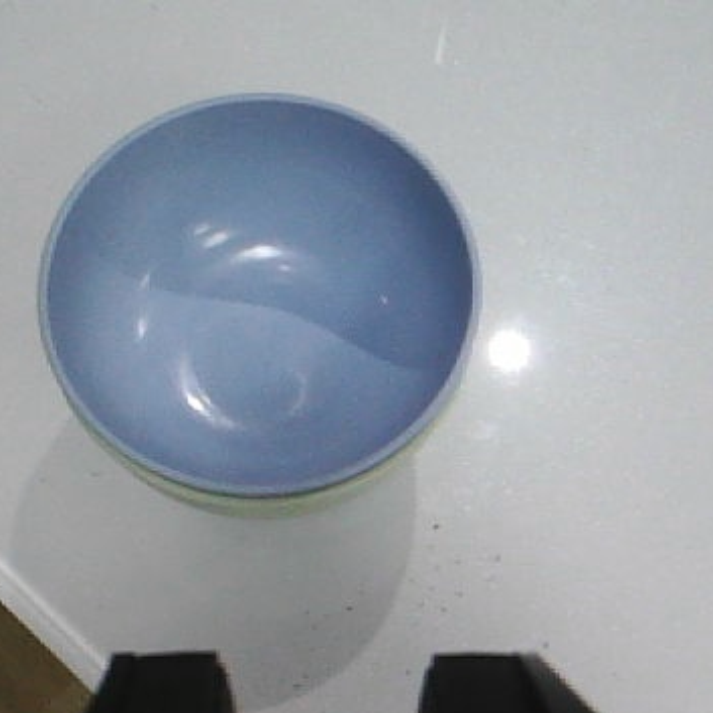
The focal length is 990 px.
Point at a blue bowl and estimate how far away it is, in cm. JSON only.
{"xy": [257, 281], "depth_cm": 35.9}
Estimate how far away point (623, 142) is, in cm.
42.3
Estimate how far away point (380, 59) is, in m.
0.444
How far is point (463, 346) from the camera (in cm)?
29.9
